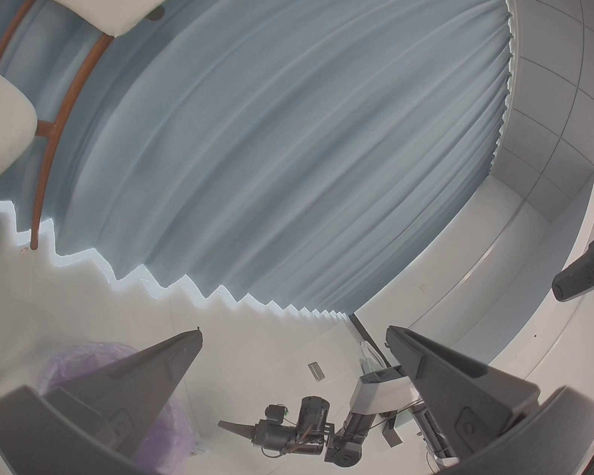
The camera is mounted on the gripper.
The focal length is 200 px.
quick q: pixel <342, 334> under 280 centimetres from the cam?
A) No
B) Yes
B) Yes
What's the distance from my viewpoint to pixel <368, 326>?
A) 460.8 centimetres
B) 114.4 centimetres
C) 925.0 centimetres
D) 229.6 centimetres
D) 229.6 centimetres
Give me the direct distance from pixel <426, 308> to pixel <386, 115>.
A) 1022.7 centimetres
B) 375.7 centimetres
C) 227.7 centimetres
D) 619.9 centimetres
C) 227.7 centimetres
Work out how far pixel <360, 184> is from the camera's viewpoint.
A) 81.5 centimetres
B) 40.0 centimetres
A) 81.5 centimetres
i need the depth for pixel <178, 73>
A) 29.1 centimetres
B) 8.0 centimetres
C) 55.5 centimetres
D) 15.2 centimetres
A) 29.1 centimetres
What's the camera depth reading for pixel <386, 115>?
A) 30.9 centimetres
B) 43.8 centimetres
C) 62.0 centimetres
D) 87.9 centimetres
C) 62.0 centimetres
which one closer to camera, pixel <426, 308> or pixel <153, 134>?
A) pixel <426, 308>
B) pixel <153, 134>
B) pixel <153, 134>
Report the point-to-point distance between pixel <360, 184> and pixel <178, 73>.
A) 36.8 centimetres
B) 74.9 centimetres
B) 74.9 centimetres
